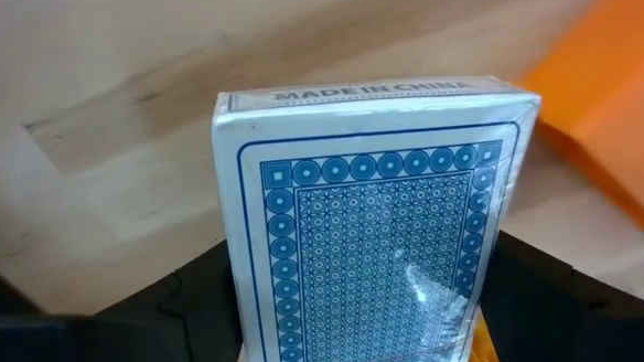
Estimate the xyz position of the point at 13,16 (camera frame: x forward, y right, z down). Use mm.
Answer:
(87, -75, -40)

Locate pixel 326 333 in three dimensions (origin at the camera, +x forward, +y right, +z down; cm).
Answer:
(8.8, 0.1, 3.7)

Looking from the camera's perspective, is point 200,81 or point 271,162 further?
point 200,81

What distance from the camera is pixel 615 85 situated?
0.07 m

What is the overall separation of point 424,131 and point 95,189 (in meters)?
0.10

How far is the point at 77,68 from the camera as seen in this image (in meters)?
0.09

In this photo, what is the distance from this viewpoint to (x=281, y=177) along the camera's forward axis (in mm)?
68

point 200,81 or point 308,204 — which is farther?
point 200,81

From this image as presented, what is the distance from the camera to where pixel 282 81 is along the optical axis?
0.318 ft

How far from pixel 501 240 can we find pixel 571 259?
0.07 metres

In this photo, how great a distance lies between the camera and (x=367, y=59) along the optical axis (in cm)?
9.5

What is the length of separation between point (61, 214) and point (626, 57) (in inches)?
6.28

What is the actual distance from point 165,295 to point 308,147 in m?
0.04

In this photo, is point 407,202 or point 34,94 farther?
point 34,94

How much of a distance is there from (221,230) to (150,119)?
4.2cm

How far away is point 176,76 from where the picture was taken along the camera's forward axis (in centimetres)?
9.5

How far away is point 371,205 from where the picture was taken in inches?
2.89

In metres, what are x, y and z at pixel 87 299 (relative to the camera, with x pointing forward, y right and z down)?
(0.133, -0.087, 0.044)

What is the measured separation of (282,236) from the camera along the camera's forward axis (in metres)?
0.07

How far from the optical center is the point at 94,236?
0.394 feet

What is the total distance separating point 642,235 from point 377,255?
4.65 inches
